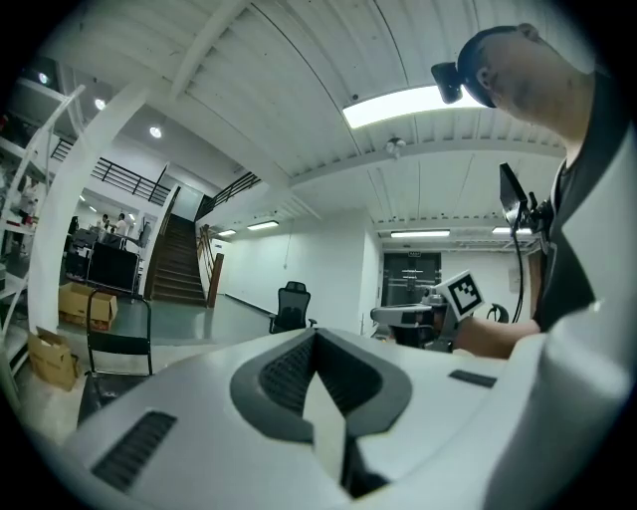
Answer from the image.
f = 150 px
Query: I want to know how far the surface at 289,187 is from the camera. Round it.
Result: About 232 cm
Query: The surface at 317,165 is it farther from camera than the surface at 351,240?
Result: No
Query: closest to cam between the surface at 357,322 and the surface at 287,311?
Result: The surface at 287,311
Query: How much depth separates the surface at 410,187 from the surface at 405,294? Round it.
Result: About 224 cm
Query: Q: distance between the surface at 317,165 and the surface at 289,187? Round it.
Result: About 58 cm
Query: Q: distance between the surface at 410,187 and the surface at 357,322? Round it.
Result: About 249 cm
